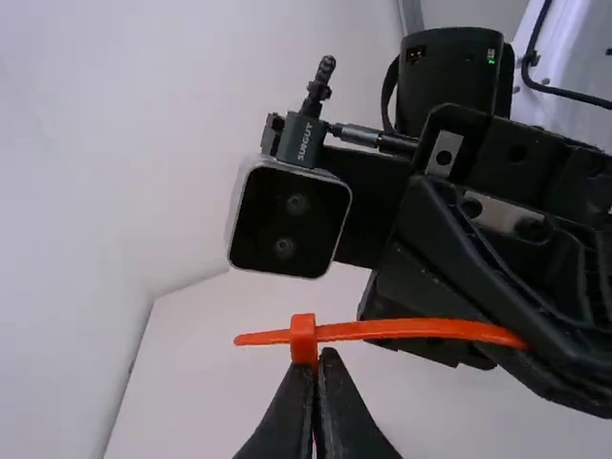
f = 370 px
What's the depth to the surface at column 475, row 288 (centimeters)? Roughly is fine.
About 9 centimeters from the camera.
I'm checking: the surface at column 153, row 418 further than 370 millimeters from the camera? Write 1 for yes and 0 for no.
1
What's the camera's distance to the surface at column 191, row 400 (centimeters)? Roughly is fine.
It's roughly 60 centimeters from the lens.
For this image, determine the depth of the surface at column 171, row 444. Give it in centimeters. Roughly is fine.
It's 54 centimeters away.
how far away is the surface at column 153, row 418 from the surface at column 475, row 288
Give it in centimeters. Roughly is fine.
Approximately 65 centimeters.
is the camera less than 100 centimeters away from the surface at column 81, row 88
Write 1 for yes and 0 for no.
1
